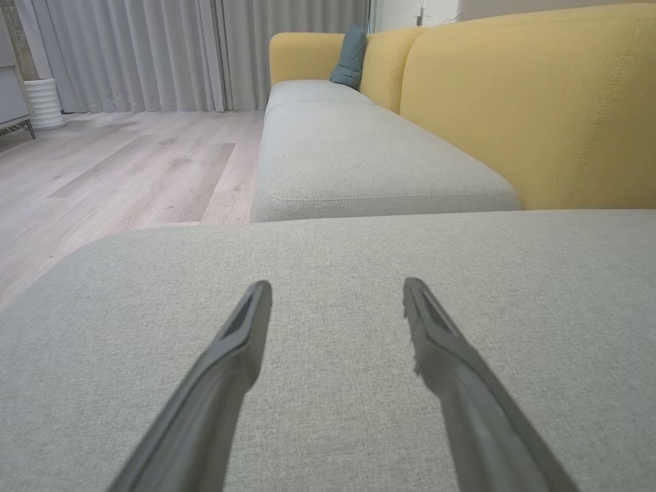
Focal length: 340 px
Is the spot at pixel <611, 361> farther from the camera than the spot at pixel <204, 143>, or is it the other way around?
the spot at pixel <204, 143>
Roughly how far is the spot at pixel <204, 143> from the spot at pixel <37, 231> in the actual scene in millimeters?
1278 mm
What's the depth to the spot at pixel <557, 162> in millimeters?
648 mm
Tell me how far it is between the spot at pixel <557, 162> and the spot at pixel <257, 146>. Report lengths in millimeters.
1915 mm
